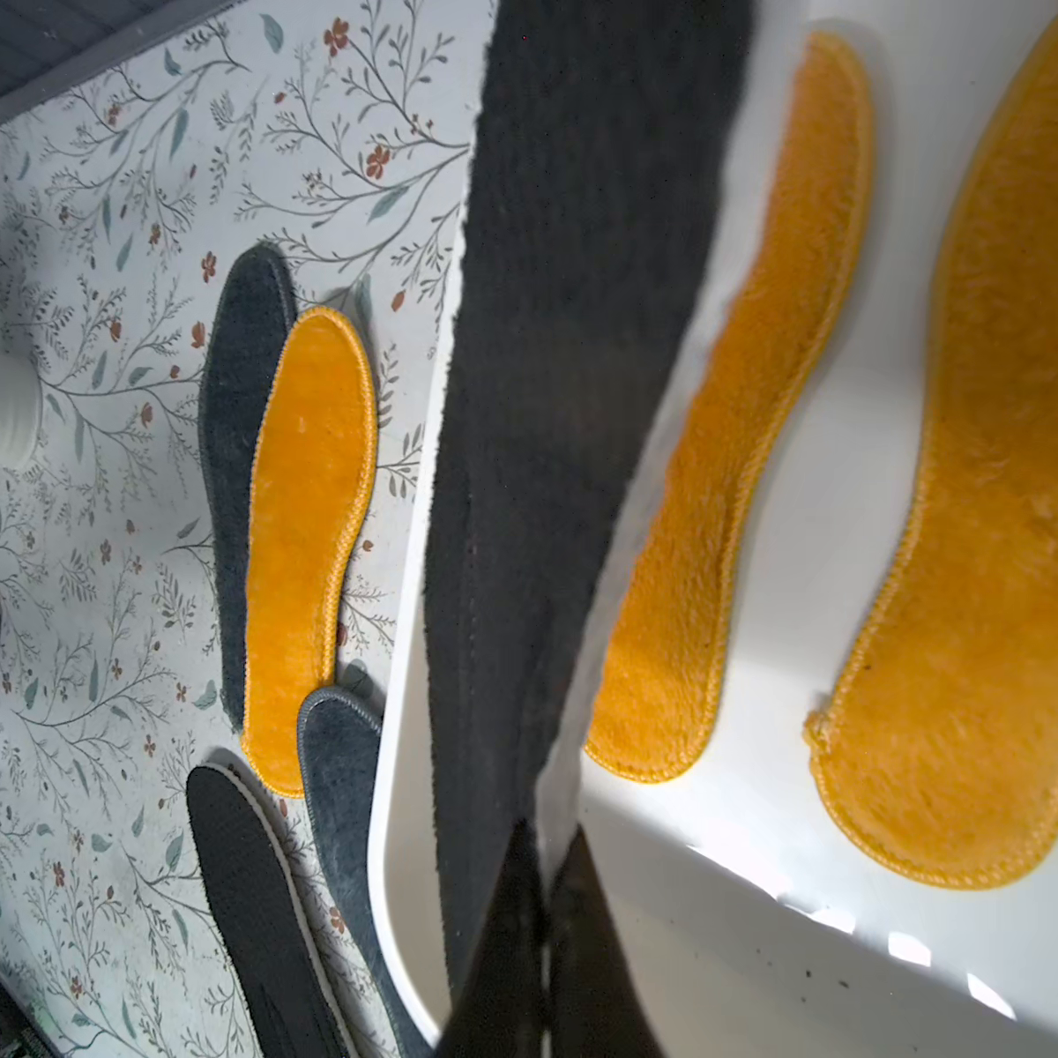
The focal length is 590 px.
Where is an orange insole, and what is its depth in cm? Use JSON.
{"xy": [312, 472], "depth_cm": 30.0}
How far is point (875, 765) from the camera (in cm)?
17.3
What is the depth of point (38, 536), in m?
0.486
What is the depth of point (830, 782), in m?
0.180
